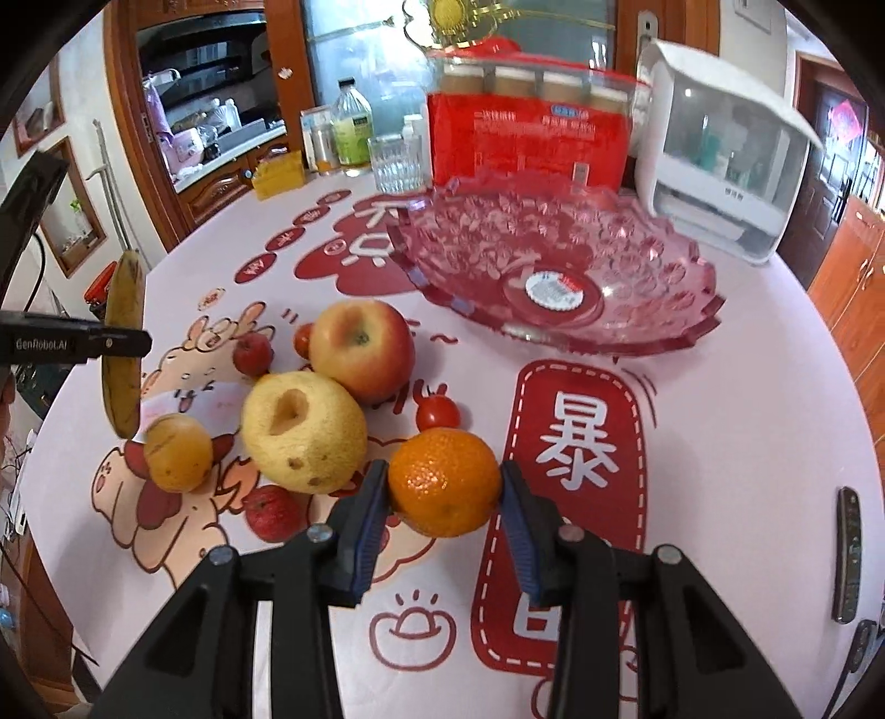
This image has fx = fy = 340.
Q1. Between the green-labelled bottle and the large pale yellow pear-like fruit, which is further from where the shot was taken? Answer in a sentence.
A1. The green-labelled bottle is more distant.

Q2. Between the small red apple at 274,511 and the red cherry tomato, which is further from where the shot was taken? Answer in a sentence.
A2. The red cherry tomato is more distant.

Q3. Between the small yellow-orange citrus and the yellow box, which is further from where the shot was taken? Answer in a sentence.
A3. The yellow box is more distant.

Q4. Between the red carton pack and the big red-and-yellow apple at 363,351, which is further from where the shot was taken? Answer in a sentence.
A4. The red carton pack is more distant.

